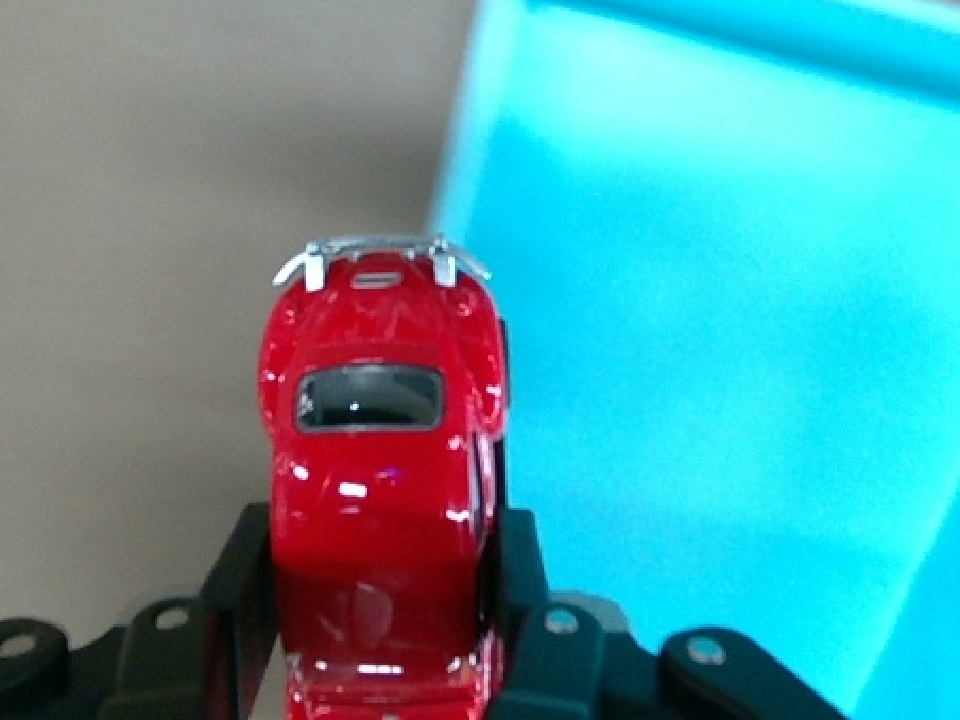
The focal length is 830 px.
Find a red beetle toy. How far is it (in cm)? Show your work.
Location: (383, 362)
Endpoints: (272, 501), (495, 501)
Span in pixels = 495 - 272 = 223 px
Real span ≈ 3.6 cm
Distance = focal length * real span / span in pixels = 830 * 3.6 / 223 = 13.4 cm
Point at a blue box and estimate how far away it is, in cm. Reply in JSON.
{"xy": [789, 211], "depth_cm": 31.0}
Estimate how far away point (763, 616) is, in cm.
35.5
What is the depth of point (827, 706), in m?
0.098
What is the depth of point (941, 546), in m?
0.332
